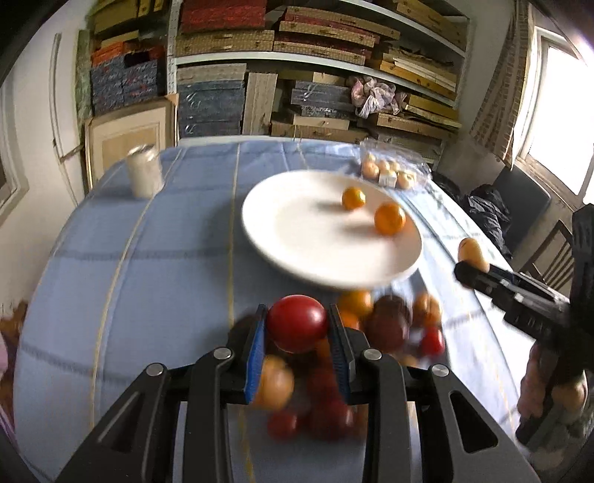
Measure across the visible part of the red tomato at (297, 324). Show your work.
Physical span ~ 3.0 cm
Edge pixels: (297, 294), (297, 354)
Span in pixels = 354 - 294 = 60 px
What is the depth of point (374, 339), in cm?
17.2
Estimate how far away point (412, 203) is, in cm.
44.2
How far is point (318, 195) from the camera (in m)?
0.386
